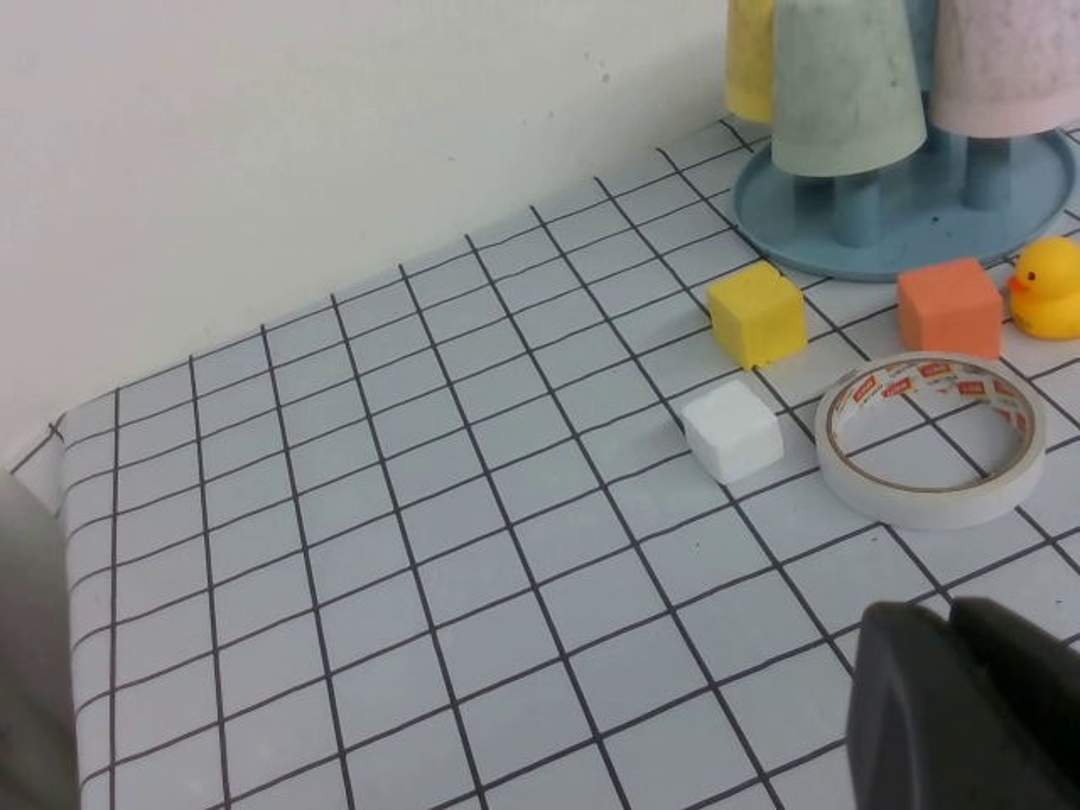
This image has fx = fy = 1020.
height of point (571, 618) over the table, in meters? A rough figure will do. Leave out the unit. 0.00
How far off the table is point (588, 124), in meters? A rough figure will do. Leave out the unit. 0.04
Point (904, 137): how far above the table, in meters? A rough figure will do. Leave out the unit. 0.07
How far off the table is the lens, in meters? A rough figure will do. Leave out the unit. 0.34
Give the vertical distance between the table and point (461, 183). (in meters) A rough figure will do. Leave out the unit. 0.03
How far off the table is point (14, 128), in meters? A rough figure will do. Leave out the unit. 0.17
